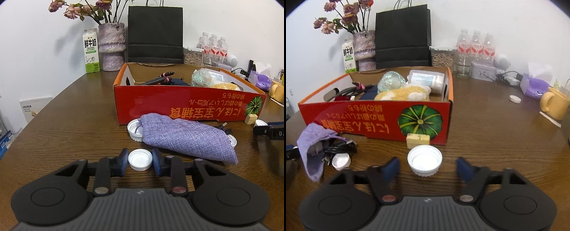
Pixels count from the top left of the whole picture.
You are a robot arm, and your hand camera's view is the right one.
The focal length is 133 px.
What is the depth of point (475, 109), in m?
0.289
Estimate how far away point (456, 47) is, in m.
0.495
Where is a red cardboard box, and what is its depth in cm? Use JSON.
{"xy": [375, 119], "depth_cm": 17.8}
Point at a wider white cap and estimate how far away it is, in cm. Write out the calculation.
Location: (425, 161)
Edges: (407, 160), (442, 160)
Apparent span = 442 - 407 = 35 px
Real span: about 4.1 cm
Depth = focal length * real span / apparent span = 133 * 4.1 / 35 = 15.6 cm
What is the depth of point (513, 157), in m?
0.173
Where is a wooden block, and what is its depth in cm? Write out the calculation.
Location: (418, 140)
Edges: (406, 141), (430, 141)
Apparent span = 430 - 406 = 24 px
Real span: about 3.3 cm
Depth = focal length * real span / apparent span = 133 * 3.3 / 24 = 18.3 cm
